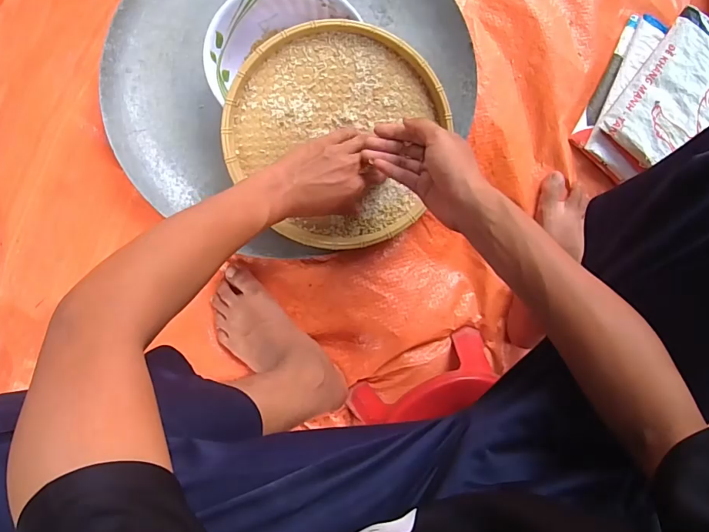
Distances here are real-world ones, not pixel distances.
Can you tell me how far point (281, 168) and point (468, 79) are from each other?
0.934 ft

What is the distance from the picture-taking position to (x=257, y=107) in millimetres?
526

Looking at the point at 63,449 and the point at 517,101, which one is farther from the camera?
the point at 517,101

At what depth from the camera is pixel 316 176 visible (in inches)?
18.82

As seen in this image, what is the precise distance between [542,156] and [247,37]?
0.428 metres

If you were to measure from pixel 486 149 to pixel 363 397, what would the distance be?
1.206 feet

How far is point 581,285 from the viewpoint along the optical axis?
342mm

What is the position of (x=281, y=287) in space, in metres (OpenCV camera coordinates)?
(-0.097, 0.028, 0.624)

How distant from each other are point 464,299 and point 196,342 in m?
0.376

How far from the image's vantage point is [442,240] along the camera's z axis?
0.642 m

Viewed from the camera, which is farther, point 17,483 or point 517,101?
point 517,101

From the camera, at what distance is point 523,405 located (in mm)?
393

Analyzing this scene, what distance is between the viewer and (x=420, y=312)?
627 millimetres

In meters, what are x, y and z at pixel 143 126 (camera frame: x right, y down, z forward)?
(-0.279, -0.197, 0.580)

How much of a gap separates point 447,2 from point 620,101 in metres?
0.262

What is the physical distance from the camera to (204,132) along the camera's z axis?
60.8 cm

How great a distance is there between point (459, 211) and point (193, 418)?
0.282 meters

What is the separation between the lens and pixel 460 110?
1.916ft

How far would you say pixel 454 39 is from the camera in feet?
1.849

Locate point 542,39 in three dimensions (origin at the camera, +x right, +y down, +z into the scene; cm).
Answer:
(27.7, -30.9, 57.1)
